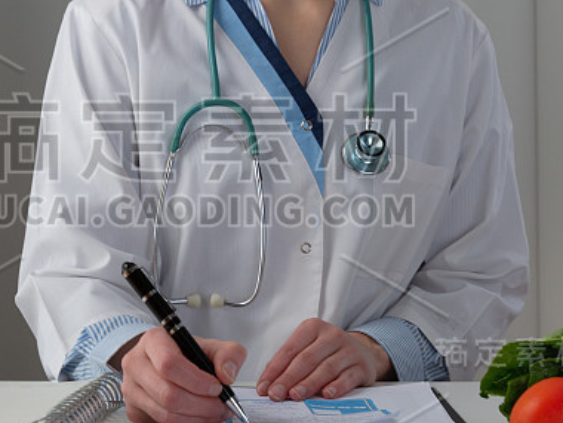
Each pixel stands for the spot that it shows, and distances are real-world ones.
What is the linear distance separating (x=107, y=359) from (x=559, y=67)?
1366 mm

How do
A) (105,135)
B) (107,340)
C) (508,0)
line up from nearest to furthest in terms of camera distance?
(107,340) → (105,135) → (508,0)

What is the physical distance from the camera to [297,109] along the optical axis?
4.32ft

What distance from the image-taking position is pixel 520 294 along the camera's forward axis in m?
1.40

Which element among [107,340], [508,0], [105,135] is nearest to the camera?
[107,340]

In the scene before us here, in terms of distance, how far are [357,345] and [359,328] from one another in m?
0.21

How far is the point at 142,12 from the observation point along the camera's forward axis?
4.46 feet

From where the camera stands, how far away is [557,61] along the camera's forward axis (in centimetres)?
213

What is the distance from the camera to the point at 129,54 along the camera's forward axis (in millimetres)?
1350

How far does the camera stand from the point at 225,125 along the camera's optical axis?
4.27 ft

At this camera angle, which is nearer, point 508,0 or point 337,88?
point 337,88

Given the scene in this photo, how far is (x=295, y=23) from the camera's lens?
55.4 inches

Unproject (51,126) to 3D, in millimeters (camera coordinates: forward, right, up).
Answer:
(1343, -307, 112)

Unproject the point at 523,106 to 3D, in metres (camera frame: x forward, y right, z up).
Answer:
(2.29, 0.53, 0.23)

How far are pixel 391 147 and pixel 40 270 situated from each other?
1.62 ft

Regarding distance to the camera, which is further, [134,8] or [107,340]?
[134,8]

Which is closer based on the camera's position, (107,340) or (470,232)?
(107,340)

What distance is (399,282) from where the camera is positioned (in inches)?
54.1

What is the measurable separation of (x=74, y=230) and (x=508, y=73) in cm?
134

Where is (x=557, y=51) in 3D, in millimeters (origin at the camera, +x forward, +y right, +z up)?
(2133, 559, 327)

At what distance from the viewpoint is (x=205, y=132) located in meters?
1.31

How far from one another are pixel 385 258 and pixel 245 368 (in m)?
0.23
